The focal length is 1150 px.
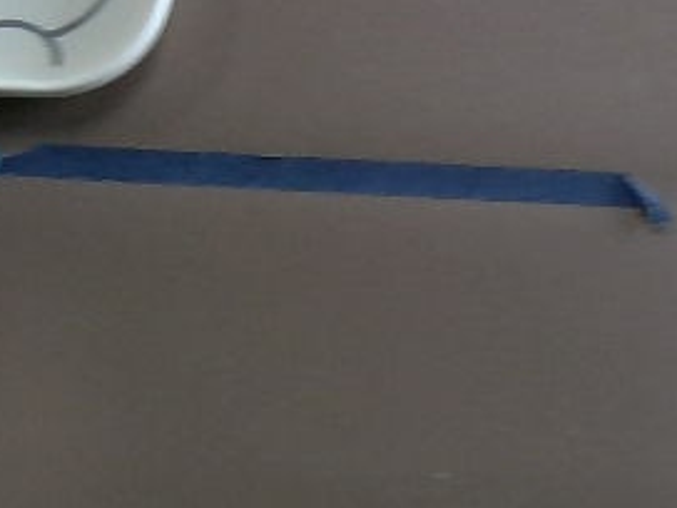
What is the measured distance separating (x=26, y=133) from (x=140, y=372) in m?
0.077

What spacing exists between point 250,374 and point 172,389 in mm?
21

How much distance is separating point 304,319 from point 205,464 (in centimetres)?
4.7

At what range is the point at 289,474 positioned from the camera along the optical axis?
1.023ft

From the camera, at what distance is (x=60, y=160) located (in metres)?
0.332

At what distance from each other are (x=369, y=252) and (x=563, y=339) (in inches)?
2.32

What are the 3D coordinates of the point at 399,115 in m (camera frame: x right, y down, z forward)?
(0.018, -0.040, 0.328)

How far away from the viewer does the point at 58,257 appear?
327mm

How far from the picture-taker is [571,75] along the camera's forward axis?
32.7 cm

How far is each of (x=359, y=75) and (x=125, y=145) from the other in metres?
0.069

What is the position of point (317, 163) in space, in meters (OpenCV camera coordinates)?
(-0.006, -0.026, 0.327)

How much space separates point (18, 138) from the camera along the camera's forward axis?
1.097ft

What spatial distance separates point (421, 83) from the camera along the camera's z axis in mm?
330

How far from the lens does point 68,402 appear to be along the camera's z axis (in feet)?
1.048

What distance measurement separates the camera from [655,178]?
320mm

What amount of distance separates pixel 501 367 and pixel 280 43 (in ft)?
0.369

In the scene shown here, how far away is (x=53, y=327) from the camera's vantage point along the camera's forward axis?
0.323 m

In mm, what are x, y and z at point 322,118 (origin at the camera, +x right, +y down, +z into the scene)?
(-4, -39, 330)
